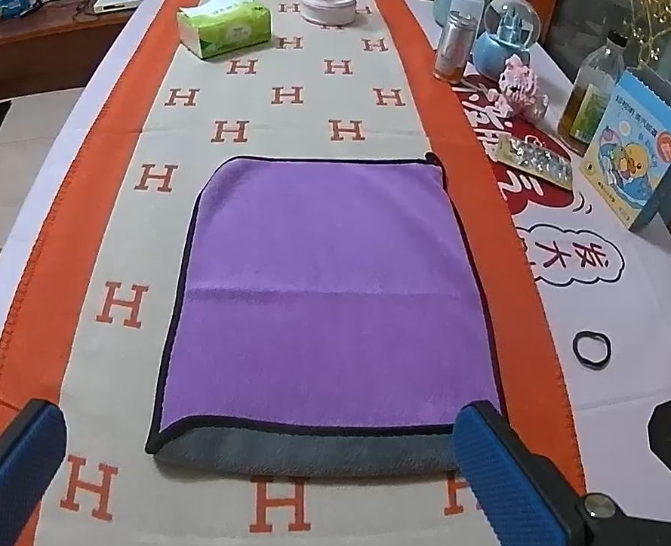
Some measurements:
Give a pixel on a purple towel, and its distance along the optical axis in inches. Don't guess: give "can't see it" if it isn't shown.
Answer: (324, 291), 16.9 inches
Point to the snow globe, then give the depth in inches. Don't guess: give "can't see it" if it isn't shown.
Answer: (509, 41), 26.7 inches
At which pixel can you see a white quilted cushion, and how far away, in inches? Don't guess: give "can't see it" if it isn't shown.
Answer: can't see it
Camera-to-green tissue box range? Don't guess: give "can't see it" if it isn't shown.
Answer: 25.7 inches
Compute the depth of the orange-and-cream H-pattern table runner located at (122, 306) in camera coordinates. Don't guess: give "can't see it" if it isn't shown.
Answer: 15.7 inches
